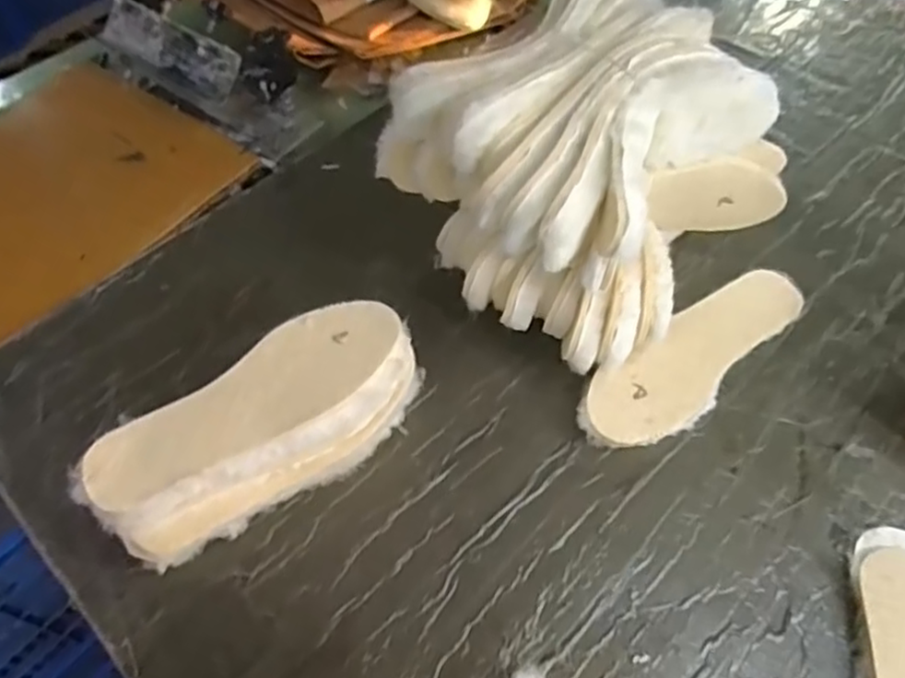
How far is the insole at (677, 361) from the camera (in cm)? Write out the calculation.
Opposite edges: (588, 437), (797, 286)
Real size ≈ 23.8 cm
Size in pixels = √((797 - 588)² + (437 - 286)²) = 258 px
Focal length ≈ 680 px
Distance from the camera = focal length × real size / size in pixels = 680 × 23.8 / 258 = 62.7 cm
